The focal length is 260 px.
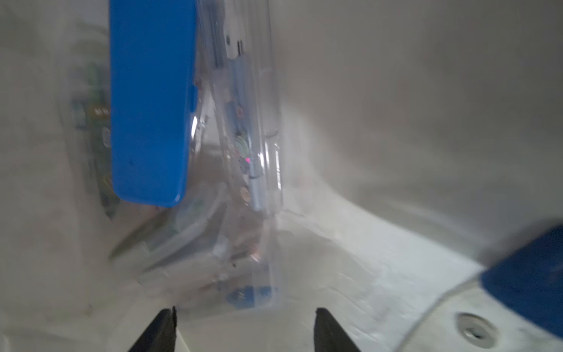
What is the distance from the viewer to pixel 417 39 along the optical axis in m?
0.14

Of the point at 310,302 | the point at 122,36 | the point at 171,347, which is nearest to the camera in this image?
the point at 171,347

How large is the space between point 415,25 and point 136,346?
174 mm

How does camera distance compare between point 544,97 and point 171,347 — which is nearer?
point 171,347

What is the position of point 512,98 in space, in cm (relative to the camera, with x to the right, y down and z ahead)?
(10.6, -3.4, 13.7)

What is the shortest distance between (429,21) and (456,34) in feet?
0.04

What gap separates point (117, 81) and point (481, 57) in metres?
0.19

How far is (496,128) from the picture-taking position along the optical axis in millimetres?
142

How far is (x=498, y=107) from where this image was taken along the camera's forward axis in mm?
139

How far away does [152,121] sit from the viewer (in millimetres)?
141

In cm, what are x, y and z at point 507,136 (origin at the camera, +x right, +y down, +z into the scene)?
(10.7, -1.8, 14.2)

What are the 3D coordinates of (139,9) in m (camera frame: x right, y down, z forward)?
(-0.078, -0.085, 0.128)

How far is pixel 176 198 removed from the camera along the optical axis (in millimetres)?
150

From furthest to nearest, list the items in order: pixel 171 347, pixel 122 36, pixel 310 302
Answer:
1. pixel 310 302
2. pixel 122 36
3. pixel 171 347

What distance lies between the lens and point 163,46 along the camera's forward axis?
0.13 meters

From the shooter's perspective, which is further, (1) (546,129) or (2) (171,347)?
(1) (546,129)

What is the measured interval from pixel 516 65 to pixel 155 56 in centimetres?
17.7

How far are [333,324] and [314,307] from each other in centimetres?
13.3

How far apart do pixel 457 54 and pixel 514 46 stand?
0.02m

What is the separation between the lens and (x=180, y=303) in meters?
0.21

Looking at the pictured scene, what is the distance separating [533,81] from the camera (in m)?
0.13

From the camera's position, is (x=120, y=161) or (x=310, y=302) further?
(x=310, y=302)

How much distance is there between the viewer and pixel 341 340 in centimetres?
7.9
